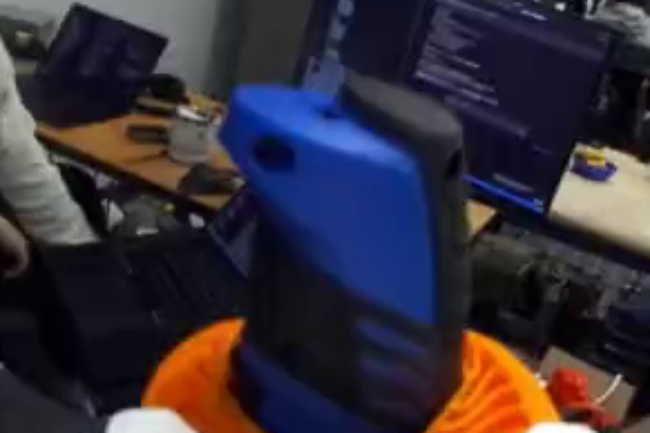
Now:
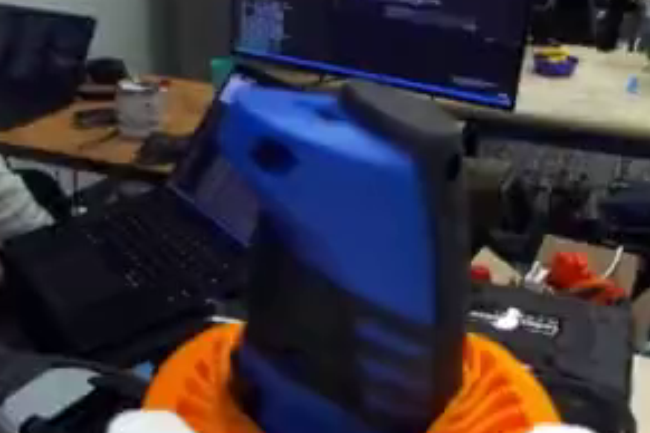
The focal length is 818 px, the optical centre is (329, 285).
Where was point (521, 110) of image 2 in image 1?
[553, 211]
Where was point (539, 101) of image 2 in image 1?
[572, 202]
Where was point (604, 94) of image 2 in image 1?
[634, 207]
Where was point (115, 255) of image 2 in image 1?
[145, 288]
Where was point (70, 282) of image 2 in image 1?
[99, 306]
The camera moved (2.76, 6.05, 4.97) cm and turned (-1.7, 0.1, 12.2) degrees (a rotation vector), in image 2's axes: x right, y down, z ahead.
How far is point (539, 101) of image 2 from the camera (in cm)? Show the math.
In image 1: (572, 202)
Lens distortion: small
Without the rotation = (572, 202) rotated by (1.7, -0.1, -12.2) degrees = (546, 128)
Parallax in y = 128 - 101 = 27 px
Pixels from centre = 128 - 285 = -157 px
Depth = (focal length * move down - pixels from centre * move ahead) / parallax = (818 * 6.05 - (-157) * 4.97) / 27 = (4948.9 - (-780.29)) / 27 = 5729.19 / 27 = 212.2 cm
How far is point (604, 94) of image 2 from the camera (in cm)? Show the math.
In image 1: (634, 207)
Lens distortion: small
Without the rotation = (634, 207) rotated by (1.7, -0.1, -12.2) degrees = (608, 120)
Parallax in y = 120 - 94 = 26 px
Pixels from centre = 120 - 285 = -165 px
Depth = (focal length * move down - pixels from centre * move ahead) / parallax = (818 * 6.05 - (-165) * 4.97) / 26 = (4948.9 - (-820.05)) / 26 = 5768.95 / 26 = 221.9 cm
